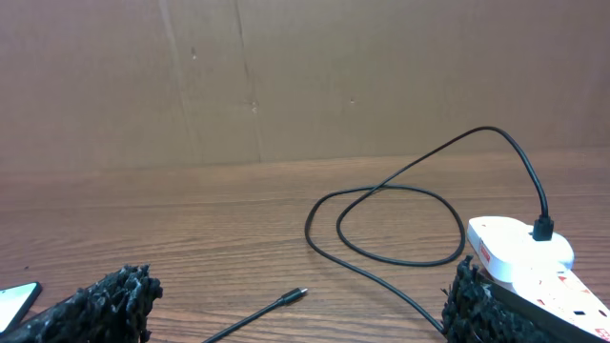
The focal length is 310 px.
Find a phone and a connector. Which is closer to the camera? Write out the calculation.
Phone: pixel (17, 296), depth ≈ 35.3 cm
Connector: pixel (543, 224), depth ≈ 28.0 cm
Comparison: 28.0 < 35.3
Closer to the camera: connector
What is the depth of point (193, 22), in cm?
56.3
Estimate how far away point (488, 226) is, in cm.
35.6
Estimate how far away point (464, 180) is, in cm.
50.9
